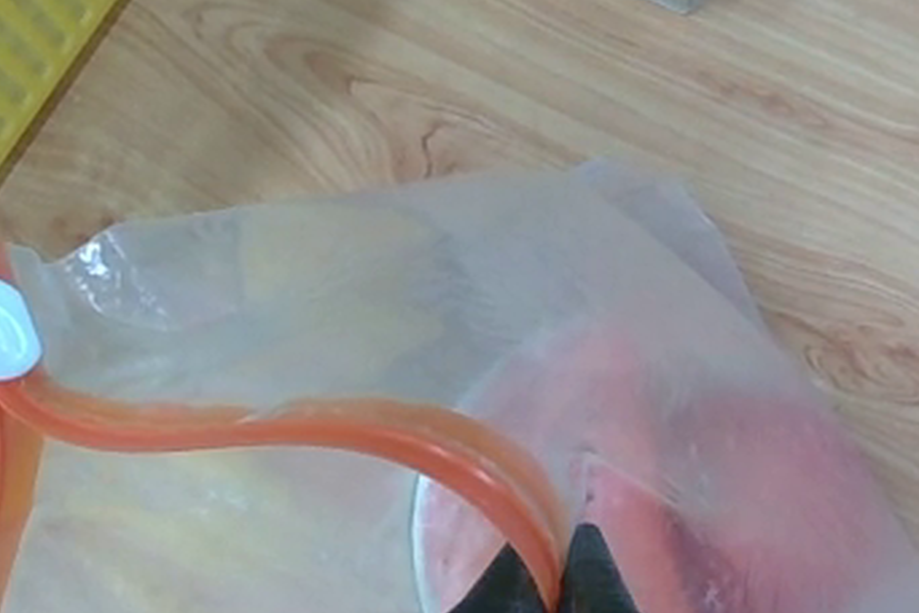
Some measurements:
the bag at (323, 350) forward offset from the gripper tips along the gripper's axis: 18.8 cm
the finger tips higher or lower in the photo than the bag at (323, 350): lower
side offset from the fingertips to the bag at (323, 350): left: 9.8 cm
